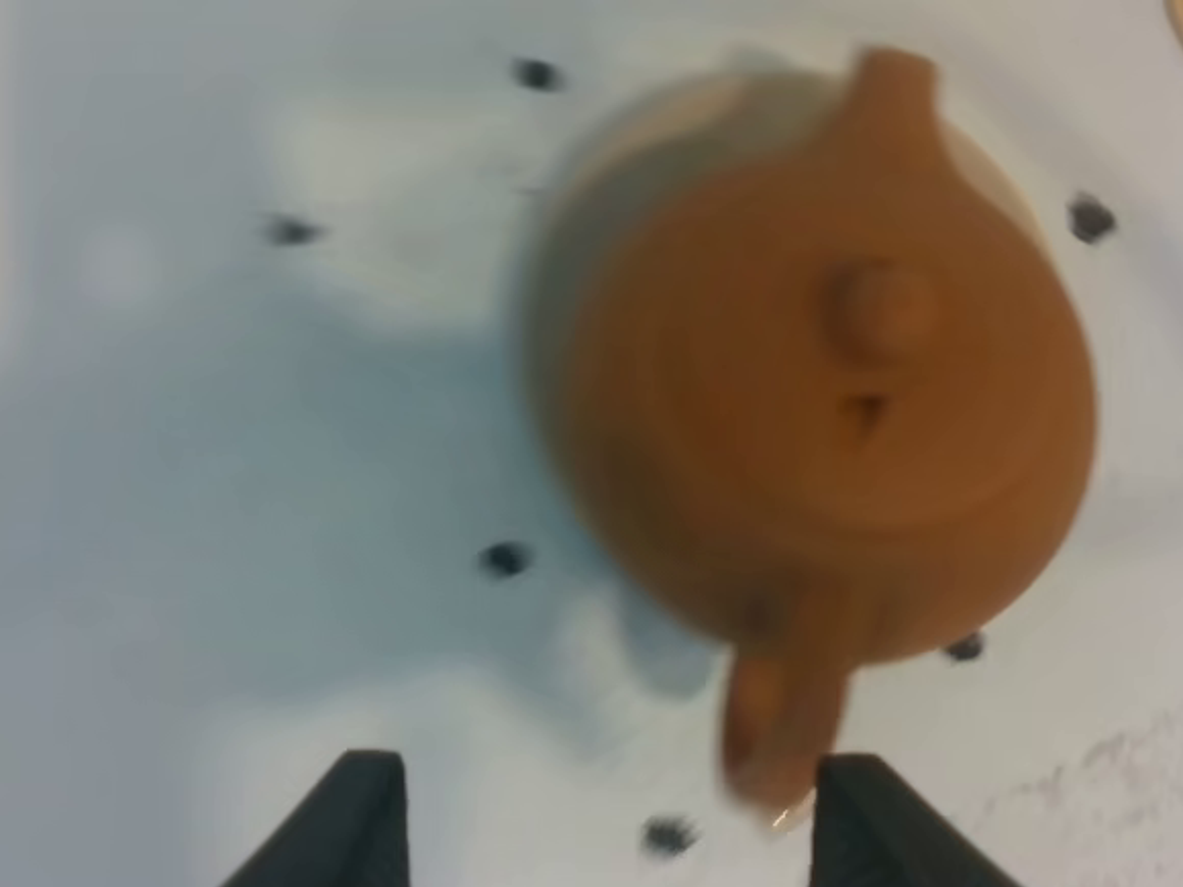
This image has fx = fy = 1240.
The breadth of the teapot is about 3.1in.
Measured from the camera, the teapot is 6.8in away.
